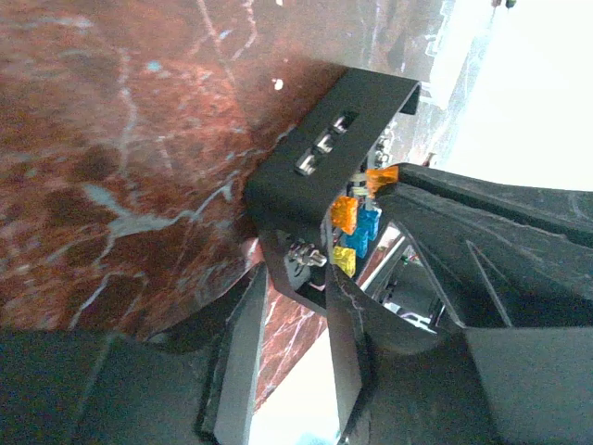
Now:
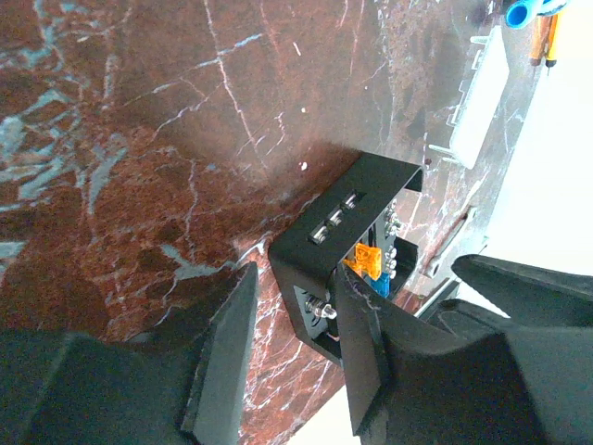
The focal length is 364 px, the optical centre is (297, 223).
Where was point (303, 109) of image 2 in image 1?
[279, 1]
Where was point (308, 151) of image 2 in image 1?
[283, 64]
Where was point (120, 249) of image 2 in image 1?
[10, 191]
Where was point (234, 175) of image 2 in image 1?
[190, 85]
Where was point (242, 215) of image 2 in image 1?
[202, 146]
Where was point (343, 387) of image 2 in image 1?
[312, 345]
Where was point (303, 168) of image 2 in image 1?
[277, 87]
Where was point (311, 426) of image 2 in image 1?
[282, 390]
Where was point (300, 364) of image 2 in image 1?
[272, 329]
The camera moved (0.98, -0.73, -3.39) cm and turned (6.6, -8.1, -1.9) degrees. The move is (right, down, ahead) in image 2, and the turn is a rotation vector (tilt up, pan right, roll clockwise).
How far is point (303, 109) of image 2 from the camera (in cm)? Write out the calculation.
In image 1: (279, 1)
Lens distortion: small
Corrected for the turn = (279, 1) rotated by (-6.6, 8.1, 1.9) degrees = (336, 55)
Parallax in y = 55 − 109 = -54 px
Pixels from centre = 55 − 223 = -168 px
Depth = (focal length × move down − pixels from centre × move ahead) / parallax = (364 × (-0.73) − (-168) × (-3.39)) / (-54) = (-265.72 − 569.52) / (-54) = -835.24 / (-54) = 15.5 cm
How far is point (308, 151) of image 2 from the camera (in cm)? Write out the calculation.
In image 1: (283, 64)
Lens distortion: small
Corrected for the turn = (283, 64) rotated by (-6.6, 8.1, 1.9) degrees = (339, 112)
Parallax in y = 112 − 151 = -39 px
Pixels from centre = 112 − 223 = -111 px
Depth = (focal length × move down − pixels from centre × move ahead) / parallax = (364 × (-0.73) − (-111) × (-3.39)) / (-39) = (-265.72 − 376.29) / (-39) = -642.01 / (-39) = 16.5 cm
